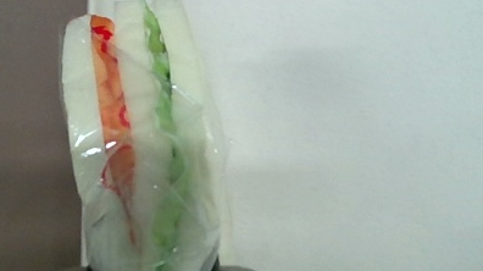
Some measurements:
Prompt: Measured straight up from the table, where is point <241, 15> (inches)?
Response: approx. 0.0 inches

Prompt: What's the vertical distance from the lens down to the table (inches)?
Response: approx. 11.1 inches

